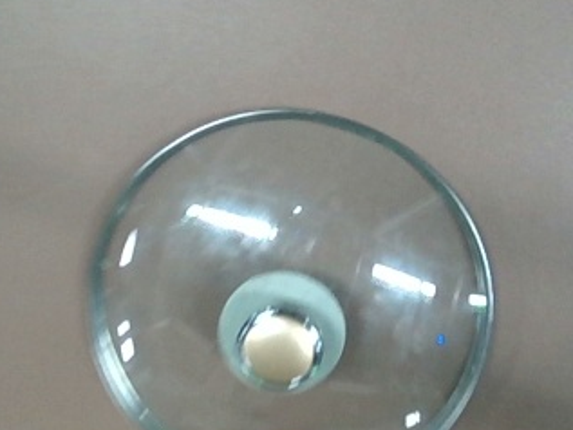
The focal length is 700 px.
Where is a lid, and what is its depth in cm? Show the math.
Location: (382, 228)
Edge pixels: (101, 232), (482, 375)
Span in the image = √((482 - 101)² + (375 - 232)²) = 407 px
Real span ≈ 24.4 cm
Depth = focal length · real span / span in the image = 700 · 24.4 / 407 = 42.0 cm
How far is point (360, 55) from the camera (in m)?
0.387
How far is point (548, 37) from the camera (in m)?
0.376
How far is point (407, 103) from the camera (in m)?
0.391
